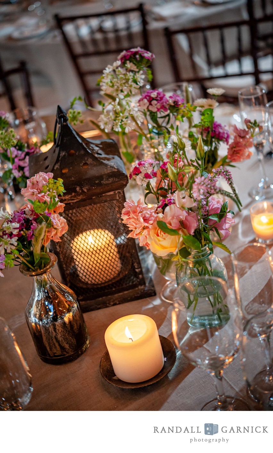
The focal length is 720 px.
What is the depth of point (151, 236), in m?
0.910
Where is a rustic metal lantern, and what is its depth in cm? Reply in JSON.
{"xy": [93, 220], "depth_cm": 104.4}
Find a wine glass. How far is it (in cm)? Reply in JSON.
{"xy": [210, 340], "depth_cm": 84.3}
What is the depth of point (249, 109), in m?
1.263
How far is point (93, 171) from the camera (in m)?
1.032
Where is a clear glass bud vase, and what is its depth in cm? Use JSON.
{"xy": [54, 317], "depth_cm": 94.8}
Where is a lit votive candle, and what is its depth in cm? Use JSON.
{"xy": [134, 348], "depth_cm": 89.5}
